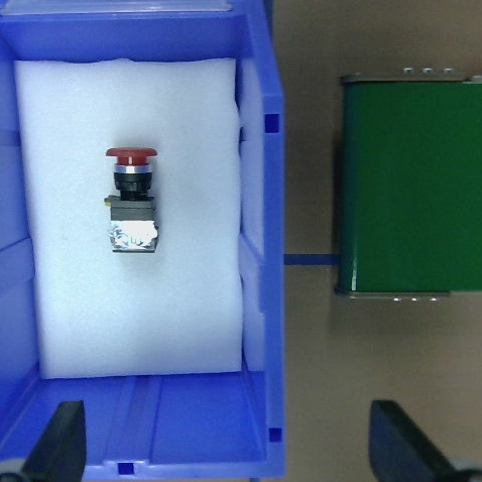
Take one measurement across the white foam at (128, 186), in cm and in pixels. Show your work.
True size: about 25.2 cm
Endpoints: (126, 60), (132, 373)
Size in pixels = sqrt((132 - 126)^2 + (373 - 60)^2) = 313 px
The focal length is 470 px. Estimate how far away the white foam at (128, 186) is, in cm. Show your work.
Distance from the camera = focal length * true size / size in pixels = 470 * 25.2 / 313 = 37.8 cm
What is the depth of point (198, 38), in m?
0.34
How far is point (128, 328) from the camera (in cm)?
39.1
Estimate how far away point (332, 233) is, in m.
0.41
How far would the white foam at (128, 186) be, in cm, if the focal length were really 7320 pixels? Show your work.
Distance from the camera = focal length * true size / size in pixels = 7320 * 25.2 / 313 = 589.3 cm
